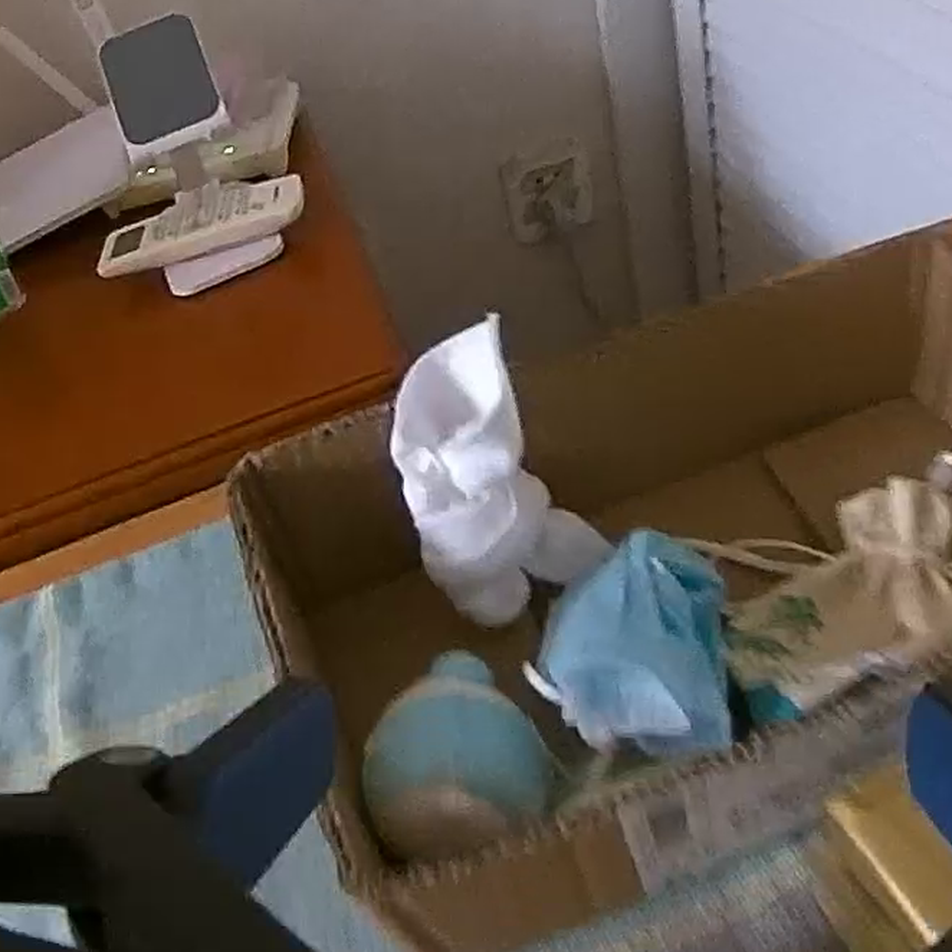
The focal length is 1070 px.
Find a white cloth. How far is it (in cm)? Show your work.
Location: (486, 518)
Edge pixels: (419, 356), (530, 584)
Span in pixels = sqrt((530 - 419)^2 + (584 - 356)^2) = 254 px
Actual span: about 7.1 cm
Depth = focal length * actual span / span in pixels = 1070 * 7.1 / 254 = 29.9 cm
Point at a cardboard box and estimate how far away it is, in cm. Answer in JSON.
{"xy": [725, 420], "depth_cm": 34.3}
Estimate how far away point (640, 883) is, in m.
0.24
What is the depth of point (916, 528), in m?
0.28
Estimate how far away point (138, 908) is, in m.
0.07
